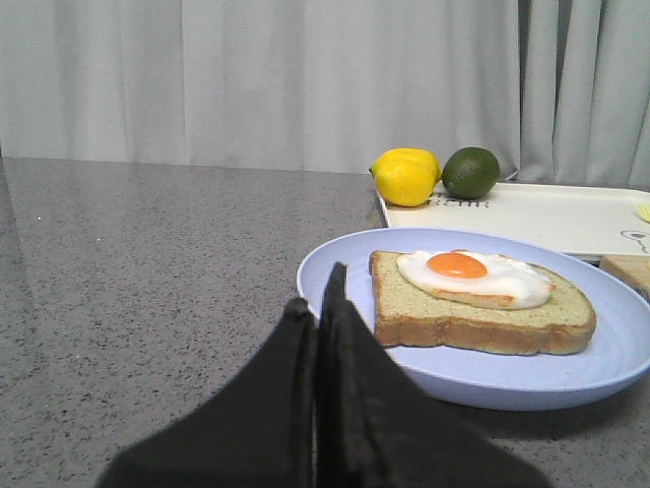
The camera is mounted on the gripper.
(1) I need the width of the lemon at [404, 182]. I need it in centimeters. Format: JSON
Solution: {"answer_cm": 7.2}
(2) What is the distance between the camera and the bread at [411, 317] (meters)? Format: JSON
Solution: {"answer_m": 0.299}
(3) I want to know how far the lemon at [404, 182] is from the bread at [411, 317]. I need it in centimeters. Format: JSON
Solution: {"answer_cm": 29.9}
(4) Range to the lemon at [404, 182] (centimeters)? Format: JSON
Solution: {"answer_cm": 57.6}
